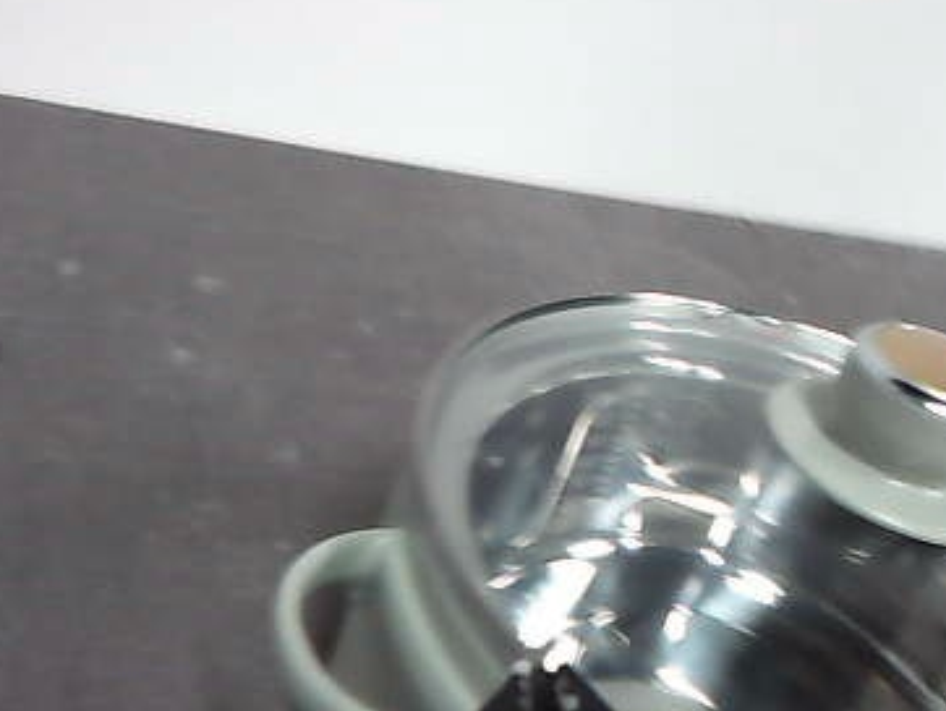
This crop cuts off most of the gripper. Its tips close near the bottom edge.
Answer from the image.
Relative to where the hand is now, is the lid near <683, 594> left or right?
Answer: Right
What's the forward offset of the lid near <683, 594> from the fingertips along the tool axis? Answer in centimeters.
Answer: Approx. 25.9 cm
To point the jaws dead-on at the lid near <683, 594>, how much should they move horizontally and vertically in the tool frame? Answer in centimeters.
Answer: Right by 4.8 cm, down by 11.7 cm
